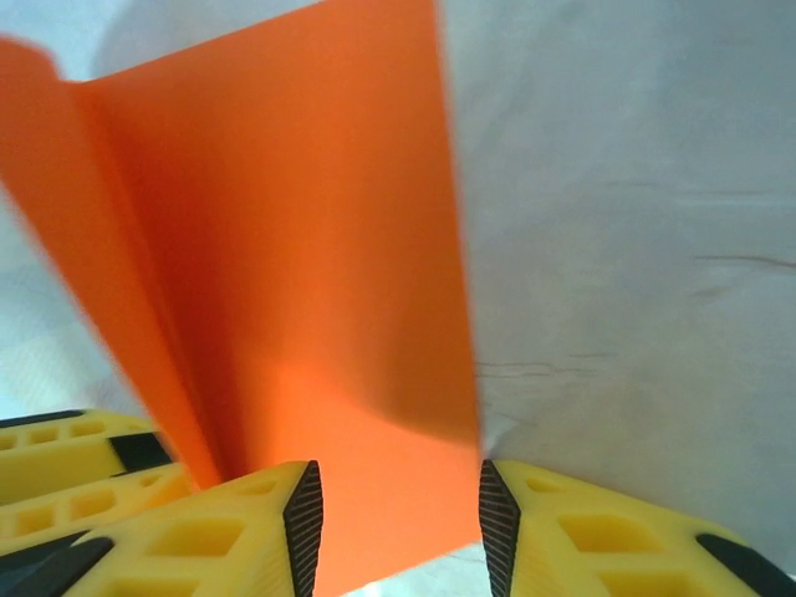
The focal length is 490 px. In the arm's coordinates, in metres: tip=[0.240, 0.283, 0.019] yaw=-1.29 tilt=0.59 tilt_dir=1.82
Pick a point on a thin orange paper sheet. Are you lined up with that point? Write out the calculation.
Thin orange paper sheet: at (239, 199)
Going straight down, the gripper lands at: (427, 452)
Gap right in the picture ≈ -0.045 m
Gap up in the picture ≈ 0.047 m
Picture right, in the arm's axes = (cos(yaw), sin(yaw)) = (cos(-1.29), sin(-1.29)) = (0.277, -0.961)
Picture up, in the arm's axes = (-sin(yaw), cos(yaw)) = (0.961, 0.277)
Move = gap right × picture right + gap up × picture up = -0.045 × (0.277, -0.961) + 0.047 × (0.961, 0.277) = (0.033, 0.056) m
New position = tip + move = (0.240, 0.283) + (0.033, 0.056) = (0.273, 0.339) m
Length of the move = √(0.033² + 0.056²) = 0.065 m
Lined up (within 0.02 m)? 0.065 ≥ 0.02, so no
